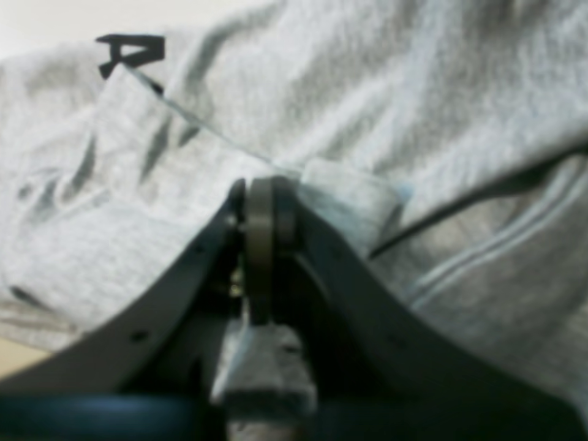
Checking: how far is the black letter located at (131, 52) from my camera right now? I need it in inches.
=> 6.3 inches.
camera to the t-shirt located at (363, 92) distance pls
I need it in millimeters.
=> 131 millimeters.
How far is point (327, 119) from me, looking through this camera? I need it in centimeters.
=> 13.4 centimeters.
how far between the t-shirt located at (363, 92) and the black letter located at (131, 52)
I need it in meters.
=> 0.115 meters.
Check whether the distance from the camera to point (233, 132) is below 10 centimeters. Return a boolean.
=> False
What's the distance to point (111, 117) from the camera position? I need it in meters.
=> 0.146 meters.
